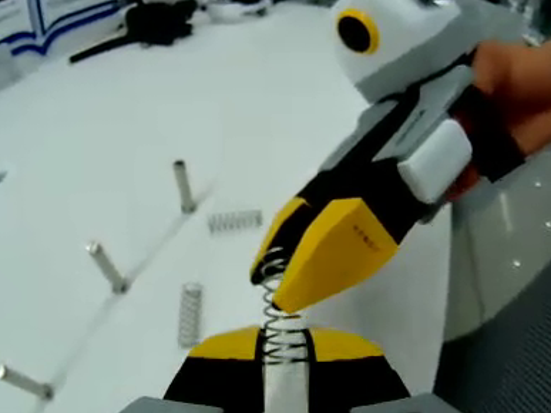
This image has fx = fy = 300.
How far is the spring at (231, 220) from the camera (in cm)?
29.4
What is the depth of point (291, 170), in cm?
35.0
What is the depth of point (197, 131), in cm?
40.8
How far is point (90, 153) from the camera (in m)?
0.369
